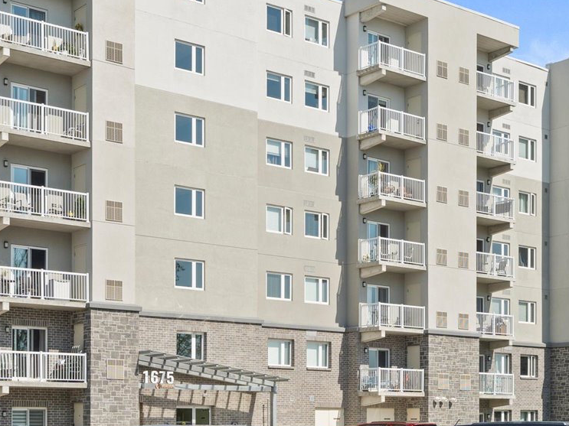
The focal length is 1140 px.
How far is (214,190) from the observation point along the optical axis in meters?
42.8

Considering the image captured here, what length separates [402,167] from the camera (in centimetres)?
4979

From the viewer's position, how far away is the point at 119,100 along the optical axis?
129 feet

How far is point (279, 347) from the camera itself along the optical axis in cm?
4496

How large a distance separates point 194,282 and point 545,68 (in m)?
26.3

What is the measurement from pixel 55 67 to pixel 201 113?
632cm

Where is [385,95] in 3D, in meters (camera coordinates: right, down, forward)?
(4.38, -5.12, 49.85)

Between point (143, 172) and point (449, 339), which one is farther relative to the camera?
point (449, 339)

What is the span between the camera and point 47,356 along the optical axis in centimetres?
3670

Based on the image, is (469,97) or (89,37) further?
(469,97)

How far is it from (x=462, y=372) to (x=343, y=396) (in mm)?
6183

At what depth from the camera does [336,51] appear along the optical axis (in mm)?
48515

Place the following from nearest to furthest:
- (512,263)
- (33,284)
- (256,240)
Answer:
1. (33,284)
2. (256,240)
3. (512,263)

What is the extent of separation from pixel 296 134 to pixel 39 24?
1250cm

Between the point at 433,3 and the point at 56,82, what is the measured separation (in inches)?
735

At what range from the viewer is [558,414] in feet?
190

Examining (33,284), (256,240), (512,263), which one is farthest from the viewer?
(512,263)

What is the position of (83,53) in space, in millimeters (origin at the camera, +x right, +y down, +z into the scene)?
(-6893, -5443, 38746)

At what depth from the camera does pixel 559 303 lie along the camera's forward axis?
5781cm

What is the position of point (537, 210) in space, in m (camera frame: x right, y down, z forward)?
(12.78, -0.10, 58.06)

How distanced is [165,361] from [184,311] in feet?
9.01

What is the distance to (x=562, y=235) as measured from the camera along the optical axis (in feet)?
191

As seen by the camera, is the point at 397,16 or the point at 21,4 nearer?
the point at 21,4
